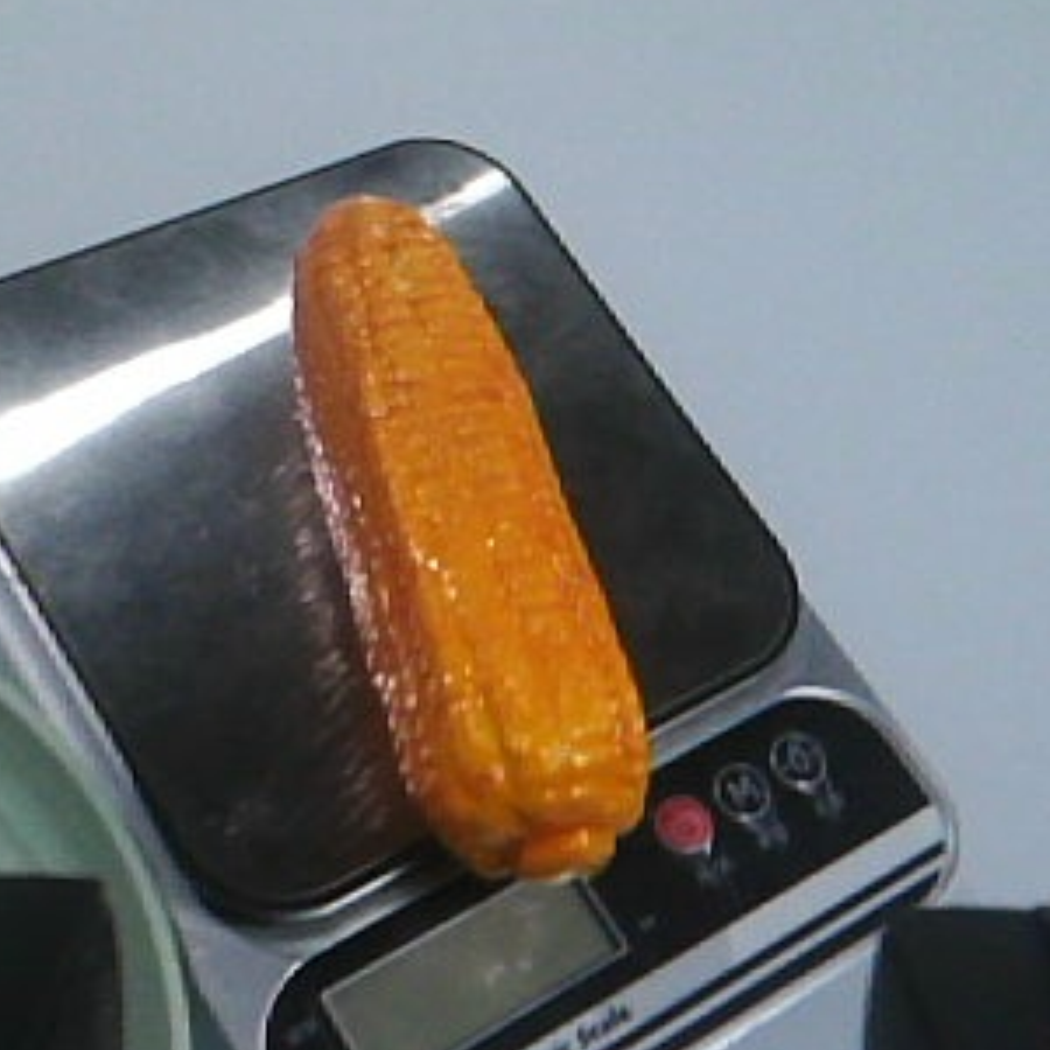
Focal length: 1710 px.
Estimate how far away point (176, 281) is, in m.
0.34
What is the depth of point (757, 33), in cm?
46.3
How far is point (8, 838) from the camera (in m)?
0.31
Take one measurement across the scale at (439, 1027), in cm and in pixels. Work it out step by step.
True span ≈ 13.7 cm
Edges: (126, 810), (701, 443)
Apparent span = √((701 − 126)² + (810 − 443)²) = 682 px
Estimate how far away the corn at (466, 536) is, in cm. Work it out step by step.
True span ≈ 4.0 cm
Edges: (348, 576), (563, 505)
Apparent span = √((563 − 348)² + (576 − 505)²) = 226 px
Distance = focal length × true span / apparent span = 1710 × 4.0 / 226 = 30.3 cm
